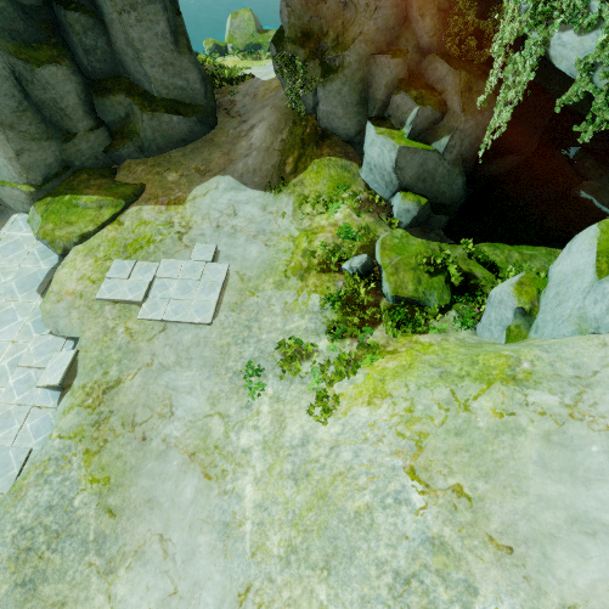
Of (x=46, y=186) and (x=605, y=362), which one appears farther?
(x=46, y=186)

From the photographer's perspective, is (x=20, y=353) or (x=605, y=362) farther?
(x=20, y=353)

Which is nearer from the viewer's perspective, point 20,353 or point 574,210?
point 20,353

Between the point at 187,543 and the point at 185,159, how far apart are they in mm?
14243

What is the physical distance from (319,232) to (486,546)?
10277mm

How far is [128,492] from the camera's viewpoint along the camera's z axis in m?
10.4

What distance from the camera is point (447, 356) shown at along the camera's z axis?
842 centimetres

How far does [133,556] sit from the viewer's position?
967cm

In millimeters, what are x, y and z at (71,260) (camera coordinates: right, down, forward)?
(-8312, -1646, 14466)

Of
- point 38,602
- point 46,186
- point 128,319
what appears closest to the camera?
point 38,602

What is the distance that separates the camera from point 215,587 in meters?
8.44

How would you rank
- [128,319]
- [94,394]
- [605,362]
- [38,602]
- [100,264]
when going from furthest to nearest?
[100,264]
[128,319]
[94,394]
[38,602]
[605,362]

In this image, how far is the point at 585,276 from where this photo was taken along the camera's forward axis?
719cm

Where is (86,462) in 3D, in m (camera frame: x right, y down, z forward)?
(-5.58, 4.02, 10.85)

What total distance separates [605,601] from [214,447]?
26.9ft

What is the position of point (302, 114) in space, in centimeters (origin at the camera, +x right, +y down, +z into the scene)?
(-6, -732, 1441)

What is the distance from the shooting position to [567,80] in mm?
8349

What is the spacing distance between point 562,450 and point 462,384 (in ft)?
5.93

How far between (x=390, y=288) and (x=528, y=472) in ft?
21.8

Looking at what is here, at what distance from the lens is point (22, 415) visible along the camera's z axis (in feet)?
39.6

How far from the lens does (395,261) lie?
39.3ft

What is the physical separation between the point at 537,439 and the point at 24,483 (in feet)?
39.6

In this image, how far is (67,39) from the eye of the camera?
1619cm
